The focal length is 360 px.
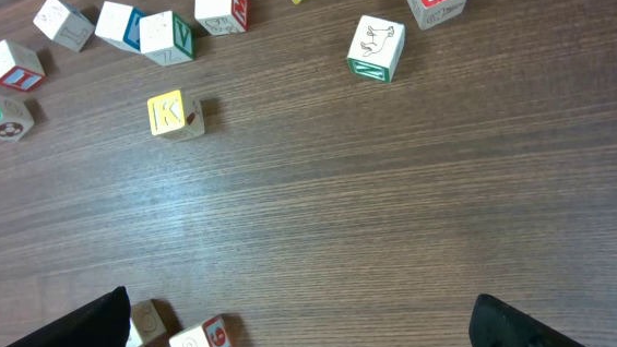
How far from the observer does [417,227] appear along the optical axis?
246 mm

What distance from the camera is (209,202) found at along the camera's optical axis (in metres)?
0.285

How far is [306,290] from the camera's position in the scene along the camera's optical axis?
0.260m

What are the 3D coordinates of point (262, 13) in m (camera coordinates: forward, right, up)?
(0.288, -0.037, 0.129)

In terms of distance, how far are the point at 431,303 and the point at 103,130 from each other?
30.8cm

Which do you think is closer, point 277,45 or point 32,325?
point 277,45

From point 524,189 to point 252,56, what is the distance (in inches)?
8.68

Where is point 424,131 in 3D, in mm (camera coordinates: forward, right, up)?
(251, 81, 29)

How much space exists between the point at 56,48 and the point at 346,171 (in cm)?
30.7

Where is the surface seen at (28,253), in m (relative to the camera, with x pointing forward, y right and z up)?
(0.325, -0.265, -0.076)

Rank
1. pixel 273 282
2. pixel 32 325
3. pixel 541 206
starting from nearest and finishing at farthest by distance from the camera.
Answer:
pixel 541 206 < pixel 273 282 < pixel 32 325

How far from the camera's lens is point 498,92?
0.242 m

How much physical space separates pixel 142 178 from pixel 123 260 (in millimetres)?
73

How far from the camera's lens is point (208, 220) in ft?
0.930

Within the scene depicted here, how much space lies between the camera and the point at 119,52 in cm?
31.8

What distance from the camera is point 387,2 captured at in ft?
0.871

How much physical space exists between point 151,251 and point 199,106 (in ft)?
0.421

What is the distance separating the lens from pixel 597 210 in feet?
0.731

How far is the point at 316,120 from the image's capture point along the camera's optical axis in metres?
0.270

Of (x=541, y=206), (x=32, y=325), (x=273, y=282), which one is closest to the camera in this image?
(x=541, y=206)

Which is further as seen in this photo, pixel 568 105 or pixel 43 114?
pixel 43 114

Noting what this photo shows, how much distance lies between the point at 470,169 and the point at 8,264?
418 mm

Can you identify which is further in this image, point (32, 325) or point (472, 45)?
point (32, 325)
